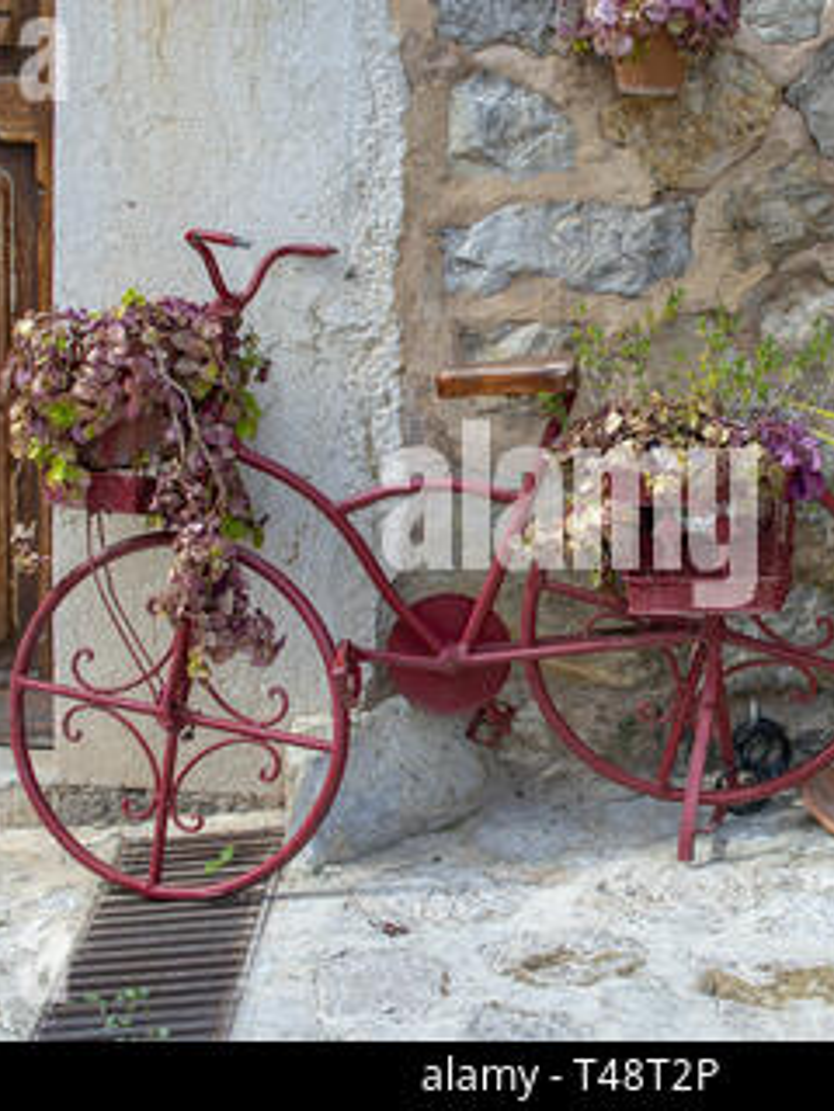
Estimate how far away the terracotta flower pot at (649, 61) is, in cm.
328.9
